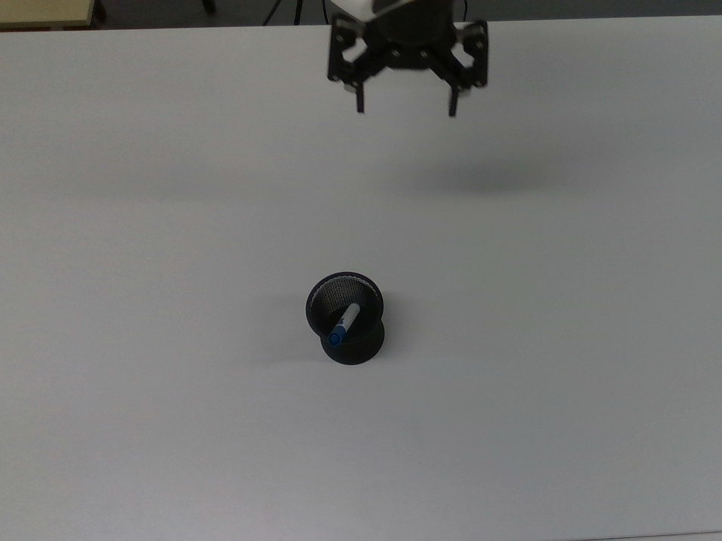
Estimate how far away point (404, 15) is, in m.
0.541
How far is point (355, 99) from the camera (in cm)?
66.4
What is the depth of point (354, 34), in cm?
59.7
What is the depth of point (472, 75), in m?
0.632
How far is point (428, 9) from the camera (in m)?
0.538
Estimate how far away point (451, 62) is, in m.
0.632
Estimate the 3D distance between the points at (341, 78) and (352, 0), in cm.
15.7
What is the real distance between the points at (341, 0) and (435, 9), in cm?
9.0
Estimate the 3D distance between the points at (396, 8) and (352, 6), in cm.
6.4
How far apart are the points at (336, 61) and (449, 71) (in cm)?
10.4
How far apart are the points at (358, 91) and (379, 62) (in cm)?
4.9
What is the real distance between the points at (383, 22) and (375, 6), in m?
0.063
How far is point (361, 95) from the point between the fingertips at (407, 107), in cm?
5.4
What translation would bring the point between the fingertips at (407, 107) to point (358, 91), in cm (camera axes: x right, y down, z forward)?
-4.5, -0.7, -3.6
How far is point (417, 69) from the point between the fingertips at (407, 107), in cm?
6.5
